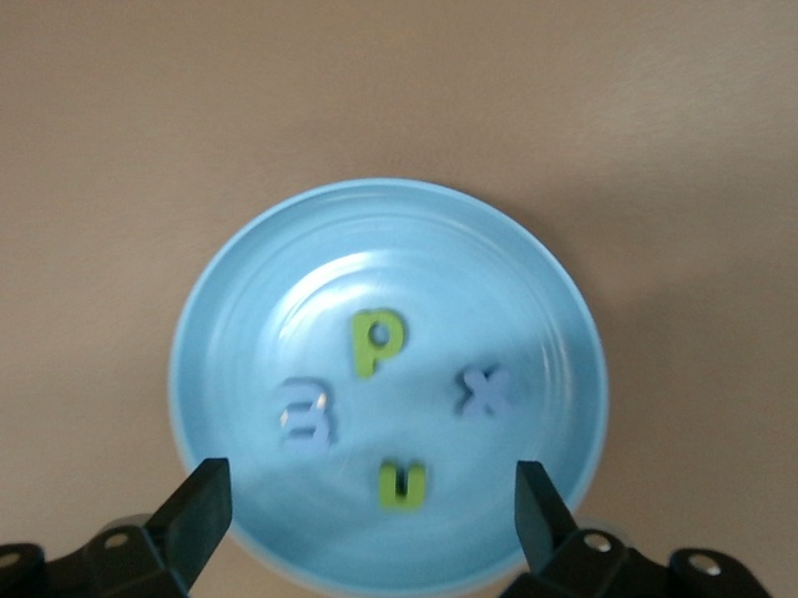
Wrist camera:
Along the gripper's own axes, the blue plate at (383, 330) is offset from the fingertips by 0.1cm to the right, 4.3cm up and 7.7cm forward.
